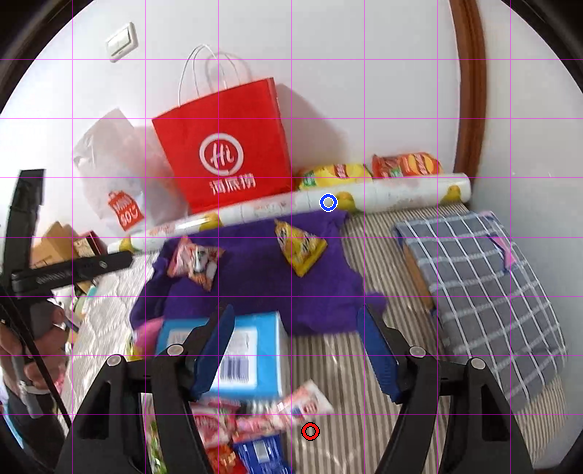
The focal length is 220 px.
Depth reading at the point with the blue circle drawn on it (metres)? 0.388 m
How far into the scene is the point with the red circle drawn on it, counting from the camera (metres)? 0.178 m
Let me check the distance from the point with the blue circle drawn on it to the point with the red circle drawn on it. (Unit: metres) 0.346 m
